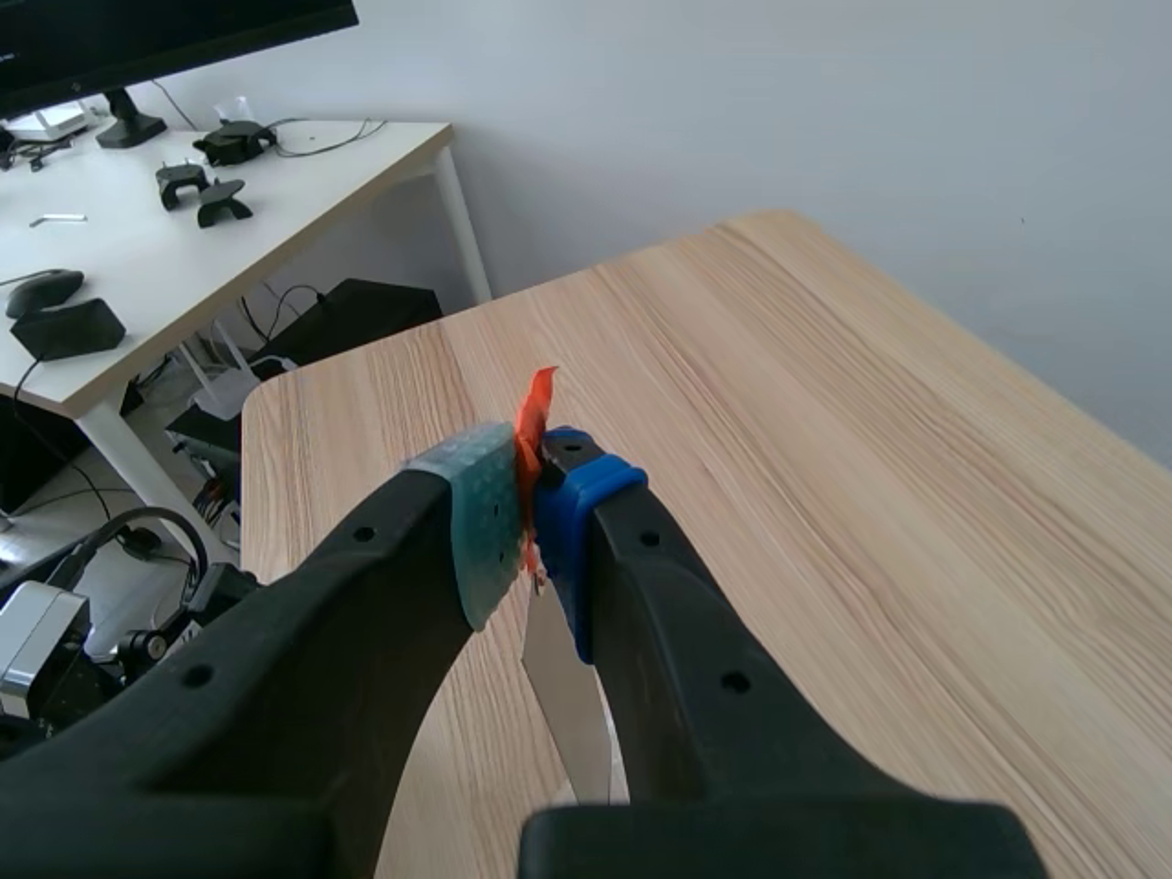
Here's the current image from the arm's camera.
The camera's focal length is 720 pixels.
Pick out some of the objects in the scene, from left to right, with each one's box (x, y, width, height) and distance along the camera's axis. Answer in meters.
- black computer mouse: [5, 269, 79, 50], 0.874 m
- black plastic part: [97, 88, 70, 62], 1.314 m
- black plastic part: [156, 163, 55, 48], 1.055 m
- black plastic part: [192, 121, 86, 46], 1.130 m
- black plastic part: [198, 181, 55, 48], 0.986 m

